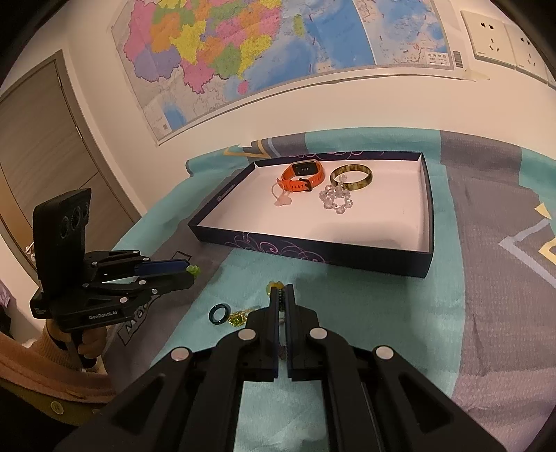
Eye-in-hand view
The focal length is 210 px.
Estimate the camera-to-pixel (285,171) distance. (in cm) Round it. 33 centimeters
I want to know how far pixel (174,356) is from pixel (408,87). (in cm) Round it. 41 centimeters
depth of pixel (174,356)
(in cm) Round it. 6 centimeters
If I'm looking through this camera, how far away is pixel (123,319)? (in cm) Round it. 12 centimeters
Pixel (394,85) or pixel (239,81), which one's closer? Pixel (394,85)
